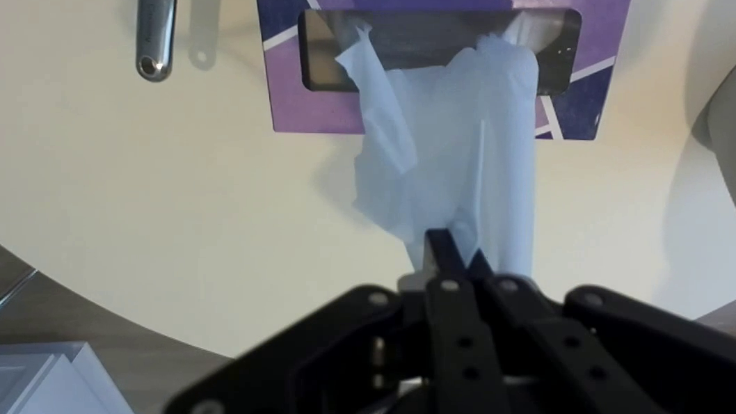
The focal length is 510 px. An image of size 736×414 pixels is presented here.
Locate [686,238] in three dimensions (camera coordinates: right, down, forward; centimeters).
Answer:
(32.7, 3.2, 53.5)

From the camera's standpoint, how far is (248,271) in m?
0.623

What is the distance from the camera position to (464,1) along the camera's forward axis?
31.2cm

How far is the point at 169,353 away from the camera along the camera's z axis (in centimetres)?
200.4

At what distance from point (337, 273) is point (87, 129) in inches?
12.38

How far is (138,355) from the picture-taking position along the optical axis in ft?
6.674

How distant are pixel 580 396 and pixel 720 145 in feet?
1.469

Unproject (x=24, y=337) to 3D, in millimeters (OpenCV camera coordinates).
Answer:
(-1396, 532, 2037)

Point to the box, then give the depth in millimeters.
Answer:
[315,112], 361 millimeters

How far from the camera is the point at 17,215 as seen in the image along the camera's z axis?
608 millimetres

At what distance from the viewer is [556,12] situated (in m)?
0.310

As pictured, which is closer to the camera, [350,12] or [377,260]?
[350,12]

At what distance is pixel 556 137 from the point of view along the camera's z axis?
1.166 ft

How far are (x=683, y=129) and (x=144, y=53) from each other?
1.491ft

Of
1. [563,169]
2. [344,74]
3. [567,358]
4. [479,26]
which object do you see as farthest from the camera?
[563,169]

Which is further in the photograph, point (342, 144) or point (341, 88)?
point (342, 144)

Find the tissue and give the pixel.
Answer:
(447, 144)

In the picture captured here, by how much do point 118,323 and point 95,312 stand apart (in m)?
0.094

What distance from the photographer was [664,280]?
56.8 centimetres
